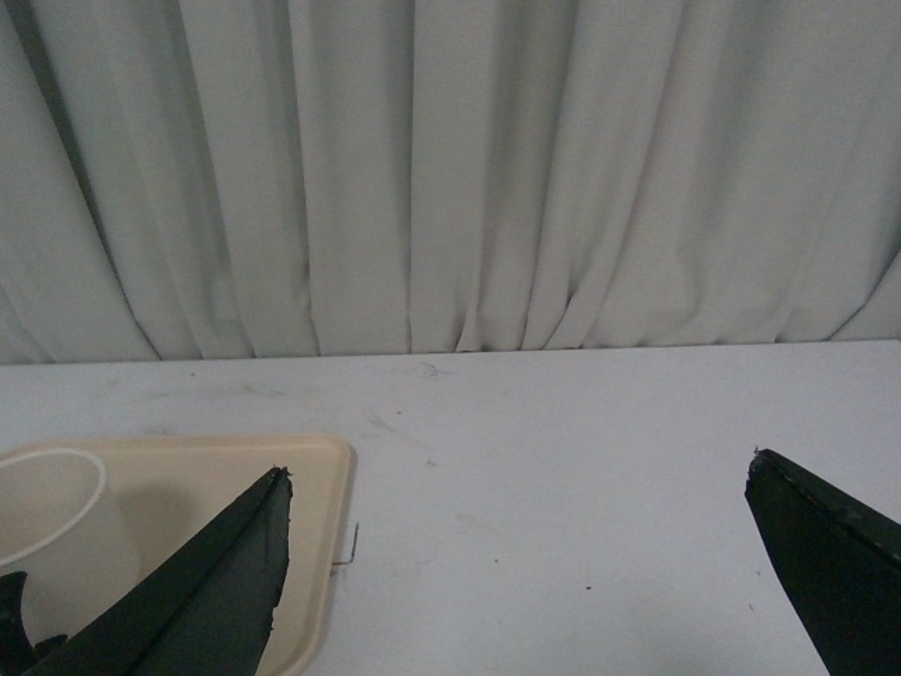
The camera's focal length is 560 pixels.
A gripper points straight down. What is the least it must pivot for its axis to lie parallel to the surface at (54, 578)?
6 deg
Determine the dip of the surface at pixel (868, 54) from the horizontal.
86 deg
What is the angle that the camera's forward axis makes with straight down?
60 deg
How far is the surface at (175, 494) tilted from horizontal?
2 deg
